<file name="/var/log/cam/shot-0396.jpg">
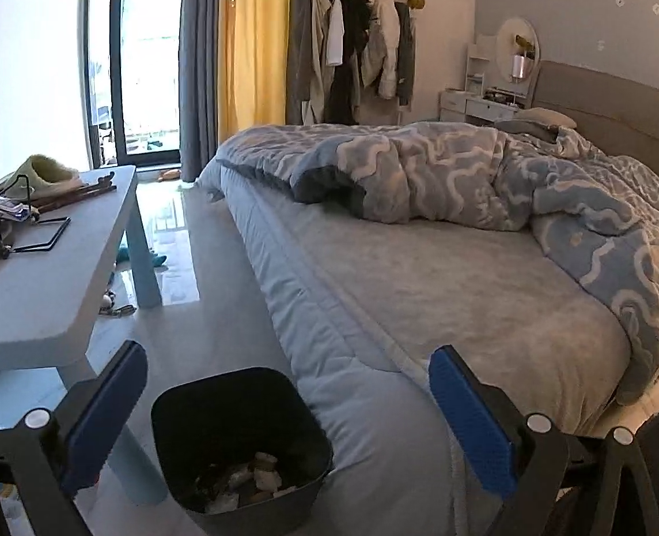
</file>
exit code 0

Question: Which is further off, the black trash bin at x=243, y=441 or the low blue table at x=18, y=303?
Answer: black trash bin

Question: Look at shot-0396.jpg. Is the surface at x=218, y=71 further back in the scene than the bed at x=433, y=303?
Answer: Yep

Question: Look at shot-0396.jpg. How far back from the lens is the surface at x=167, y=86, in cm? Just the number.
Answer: 201

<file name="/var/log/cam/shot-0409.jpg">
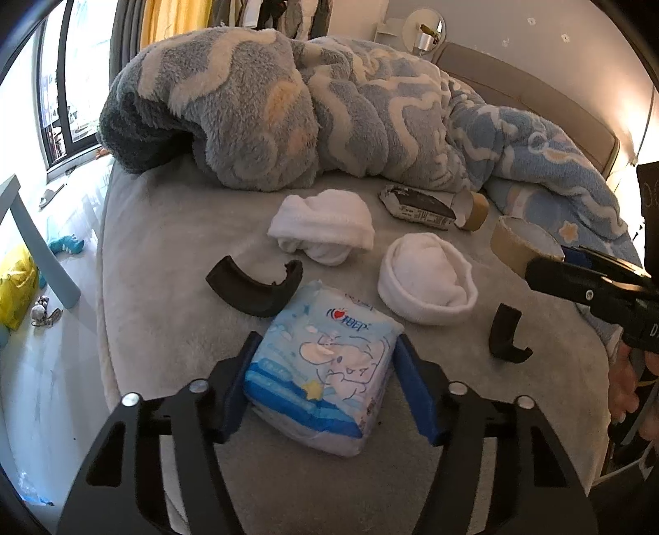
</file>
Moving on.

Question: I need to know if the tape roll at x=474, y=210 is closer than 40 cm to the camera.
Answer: Yep

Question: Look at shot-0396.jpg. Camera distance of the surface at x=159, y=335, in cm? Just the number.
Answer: 94

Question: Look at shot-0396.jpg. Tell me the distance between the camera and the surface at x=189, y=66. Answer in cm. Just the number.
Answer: 169

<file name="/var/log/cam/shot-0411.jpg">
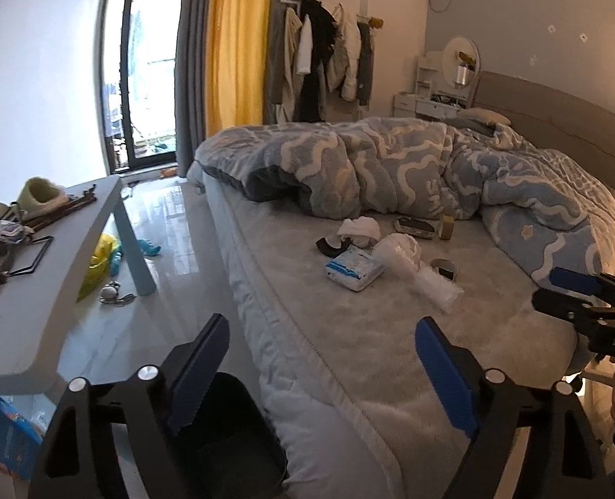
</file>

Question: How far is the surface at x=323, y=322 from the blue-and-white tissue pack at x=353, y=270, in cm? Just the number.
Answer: 8

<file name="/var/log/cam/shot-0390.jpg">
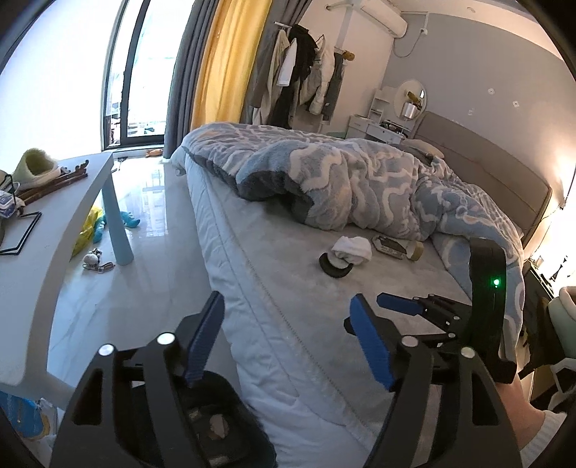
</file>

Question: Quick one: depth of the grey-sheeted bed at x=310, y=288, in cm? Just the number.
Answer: 30

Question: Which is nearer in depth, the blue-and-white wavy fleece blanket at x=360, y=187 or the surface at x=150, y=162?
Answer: blue-and-white wavy fleece blanket at x=360, y=187

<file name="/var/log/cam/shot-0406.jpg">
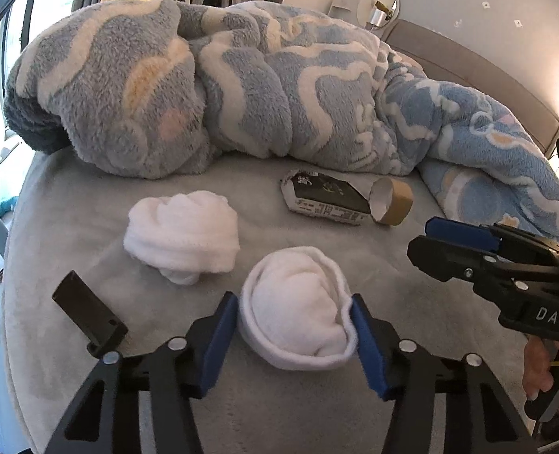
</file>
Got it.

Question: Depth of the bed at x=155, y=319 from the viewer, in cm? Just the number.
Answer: 10

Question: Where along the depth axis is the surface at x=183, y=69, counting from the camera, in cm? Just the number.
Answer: 13

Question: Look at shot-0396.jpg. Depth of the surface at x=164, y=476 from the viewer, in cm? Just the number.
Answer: 35

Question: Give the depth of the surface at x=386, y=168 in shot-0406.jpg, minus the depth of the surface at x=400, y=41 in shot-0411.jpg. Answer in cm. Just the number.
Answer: -166

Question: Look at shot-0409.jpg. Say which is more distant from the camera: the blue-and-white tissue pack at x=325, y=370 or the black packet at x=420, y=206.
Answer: black packet

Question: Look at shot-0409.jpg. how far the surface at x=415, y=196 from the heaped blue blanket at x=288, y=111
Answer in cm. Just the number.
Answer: 15

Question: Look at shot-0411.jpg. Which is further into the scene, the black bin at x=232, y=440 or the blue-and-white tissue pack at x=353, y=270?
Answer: black bin

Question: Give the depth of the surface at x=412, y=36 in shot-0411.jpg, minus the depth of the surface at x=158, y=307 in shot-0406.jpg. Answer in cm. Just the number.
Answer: 185

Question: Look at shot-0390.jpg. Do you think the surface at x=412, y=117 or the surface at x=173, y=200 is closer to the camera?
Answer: surface at x=173, y=200

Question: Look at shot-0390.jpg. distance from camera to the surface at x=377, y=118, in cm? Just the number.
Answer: 220

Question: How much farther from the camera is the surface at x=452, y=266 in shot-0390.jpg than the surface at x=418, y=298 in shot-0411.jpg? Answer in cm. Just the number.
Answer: 11

